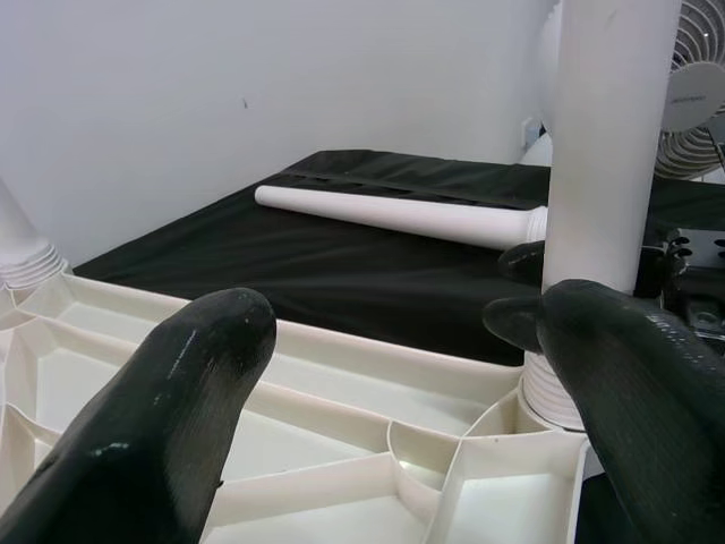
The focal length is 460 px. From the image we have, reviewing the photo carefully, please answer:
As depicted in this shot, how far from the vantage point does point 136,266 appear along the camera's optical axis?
48.4cm

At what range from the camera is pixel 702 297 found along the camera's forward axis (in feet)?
0.622

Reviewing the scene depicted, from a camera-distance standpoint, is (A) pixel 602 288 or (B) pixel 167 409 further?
(A) pixel 602 288

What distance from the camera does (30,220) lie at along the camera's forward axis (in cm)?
42.9

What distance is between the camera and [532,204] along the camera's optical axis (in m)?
0.498

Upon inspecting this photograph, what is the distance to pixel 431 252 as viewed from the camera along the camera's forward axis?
44.3 centimetres

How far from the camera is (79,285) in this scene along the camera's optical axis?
0.405 metres

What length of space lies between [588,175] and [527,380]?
111 millimetres

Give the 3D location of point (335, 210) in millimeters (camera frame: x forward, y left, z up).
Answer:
(519, 34, 64)

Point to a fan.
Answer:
(692, 109)

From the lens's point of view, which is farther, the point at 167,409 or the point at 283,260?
the point at 283,260

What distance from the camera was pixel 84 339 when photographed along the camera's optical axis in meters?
0.356

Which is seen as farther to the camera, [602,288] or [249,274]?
[249,274]

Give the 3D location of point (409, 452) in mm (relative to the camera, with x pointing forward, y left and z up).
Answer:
(245, -23, -98)

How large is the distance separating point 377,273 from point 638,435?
13.93 inches

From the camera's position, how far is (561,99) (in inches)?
7.06

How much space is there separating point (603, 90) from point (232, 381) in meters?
0.163

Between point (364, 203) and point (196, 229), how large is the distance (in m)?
0.206
